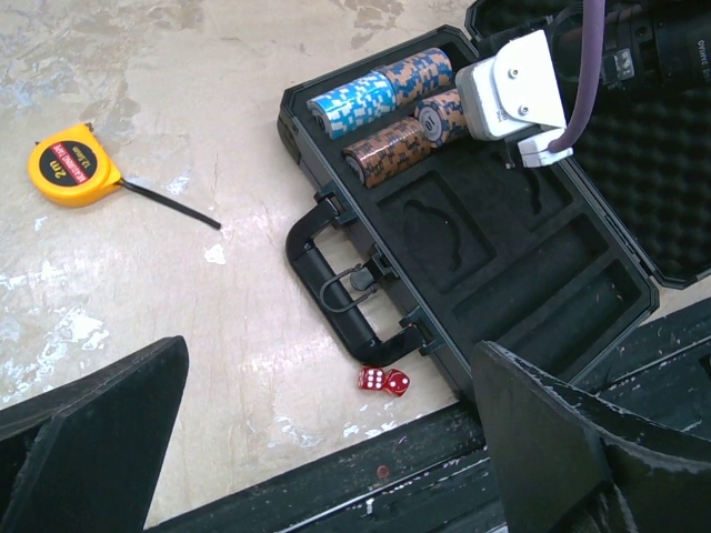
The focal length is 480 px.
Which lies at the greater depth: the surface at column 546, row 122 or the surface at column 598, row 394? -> The surface at column 598, row 394
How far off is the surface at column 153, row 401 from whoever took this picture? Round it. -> 0.12 meters
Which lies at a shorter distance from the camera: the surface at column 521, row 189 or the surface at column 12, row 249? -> The surface at column 12, row 249
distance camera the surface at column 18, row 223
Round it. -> 0.36 meters
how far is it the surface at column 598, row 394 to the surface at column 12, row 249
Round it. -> 0.51 meters
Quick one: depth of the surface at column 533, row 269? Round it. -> 0.43 meters
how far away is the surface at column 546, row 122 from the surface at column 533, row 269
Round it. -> 0.20 meters
